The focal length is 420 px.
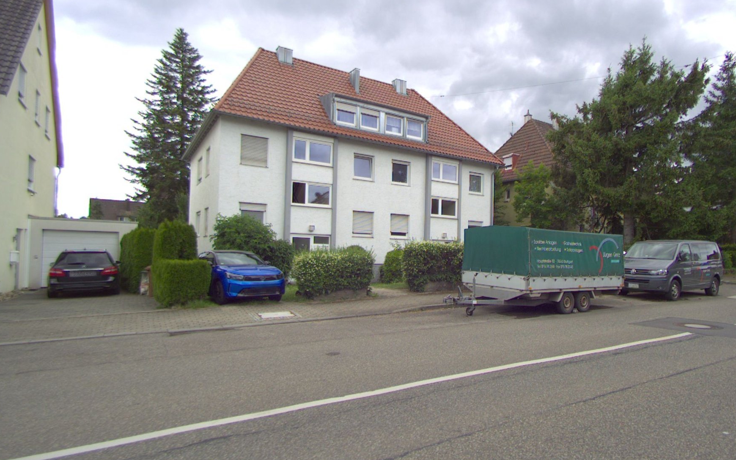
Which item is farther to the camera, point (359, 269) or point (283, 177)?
point (283, 177)

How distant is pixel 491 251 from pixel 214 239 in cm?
1124

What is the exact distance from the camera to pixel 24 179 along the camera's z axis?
52.7 ft

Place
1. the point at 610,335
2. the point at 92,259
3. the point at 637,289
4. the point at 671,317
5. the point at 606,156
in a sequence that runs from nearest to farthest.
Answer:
the point at 610,335 < the point at 671,317 < the point at 92,259 < the point at 637,289 < the point at 606,156

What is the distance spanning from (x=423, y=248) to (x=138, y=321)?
7.97 m

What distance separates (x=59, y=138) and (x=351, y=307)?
65.9 feet

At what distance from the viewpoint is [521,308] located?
11.0m

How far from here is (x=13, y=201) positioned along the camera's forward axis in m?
14.8

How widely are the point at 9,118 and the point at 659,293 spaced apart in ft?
74.9

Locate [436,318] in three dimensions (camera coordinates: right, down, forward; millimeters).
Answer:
(1562, 1948, 9386)

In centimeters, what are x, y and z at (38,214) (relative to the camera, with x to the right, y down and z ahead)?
(-1445, -66, 1891)

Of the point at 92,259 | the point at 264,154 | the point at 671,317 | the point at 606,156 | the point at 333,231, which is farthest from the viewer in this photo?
the point at 606,156

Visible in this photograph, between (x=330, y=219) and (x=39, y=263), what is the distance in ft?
37.9

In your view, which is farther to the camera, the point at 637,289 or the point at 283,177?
the point at 283,177

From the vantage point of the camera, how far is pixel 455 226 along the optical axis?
23543 mm

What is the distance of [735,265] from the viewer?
1012 inches

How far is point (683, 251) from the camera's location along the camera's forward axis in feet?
45.5

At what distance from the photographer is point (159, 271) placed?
10.1 m

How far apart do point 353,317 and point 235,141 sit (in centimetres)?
1129

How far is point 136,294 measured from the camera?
13.8 m

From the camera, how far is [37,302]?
11.6 m

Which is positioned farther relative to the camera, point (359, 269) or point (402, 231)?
point (402, 231)

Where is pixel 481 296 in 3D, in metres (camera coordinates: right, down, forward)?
(3.01, 1.69, 10.84)
